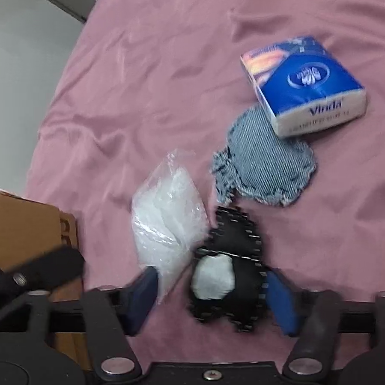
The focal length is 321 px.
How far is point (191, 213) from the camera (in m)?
0.176
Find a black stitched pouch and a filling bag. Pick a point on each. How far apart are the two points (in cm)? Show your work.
Black stitched pouch: pixel (229, 270), depth ~ 15.5 cm
Filling bag: pixel (168, 209), depth ~ 17.6 cm
Difference across the image ~ 4.4 cm
Depth difference = 17.6 - 15.5 = 2.1 cm
Total distance = sqrt(difference across the image**2 + depth difference**2) = sqrt(4.4**2 + 2.1**2) = 4.9 cm
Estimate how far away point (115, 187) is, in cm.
28.0
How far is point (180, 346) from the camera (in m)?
0.192
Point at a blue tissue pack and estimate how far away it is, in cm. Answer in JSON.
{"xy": [306, 82], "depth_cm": 15.2}
